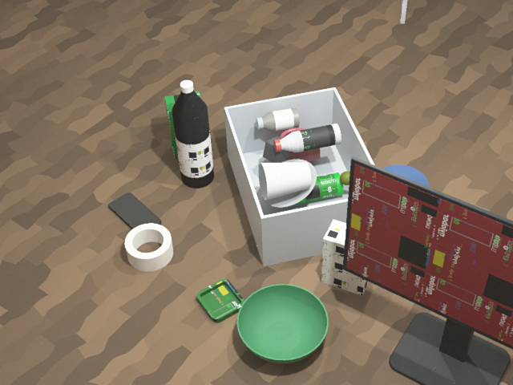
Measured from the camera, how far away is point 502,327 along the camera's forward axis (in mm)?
1492

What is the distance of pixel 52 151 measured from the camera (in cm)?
216.7

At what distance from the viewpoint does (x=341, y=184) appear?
6.465ft

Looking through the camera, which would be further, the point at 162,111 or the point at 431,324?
the point at 162,111

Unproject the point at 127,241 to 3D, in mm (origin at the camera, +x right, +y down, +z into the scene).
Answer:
(-310, 118, 1866)

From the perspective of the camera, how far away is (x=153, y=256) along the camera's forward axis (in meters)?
1.83

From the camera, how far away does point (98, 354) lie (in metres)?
1.71

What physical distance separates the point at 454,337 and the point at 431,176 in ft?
1.83

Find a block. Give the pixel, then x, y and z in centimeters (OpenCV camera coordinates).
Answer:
[272, 152], at (4.2, -10.1, 198.2)

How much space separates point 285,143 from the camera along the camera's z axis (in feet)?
6.36

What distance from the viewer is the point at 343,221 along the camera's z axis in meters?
1.82

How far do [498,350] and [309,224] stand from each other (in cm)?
49.1

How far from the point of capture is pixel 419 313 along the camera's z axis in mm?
1743

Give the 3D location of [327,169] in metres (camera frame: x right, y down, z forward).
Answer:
(0.189, -0.061, 2.079)

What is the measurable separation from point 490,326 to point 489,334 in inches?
1.03

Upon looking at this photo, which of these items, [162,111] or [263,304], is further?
[162,111]

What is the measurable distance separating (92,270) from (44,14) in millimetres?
1159

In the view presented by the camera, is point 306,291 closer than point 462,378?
No
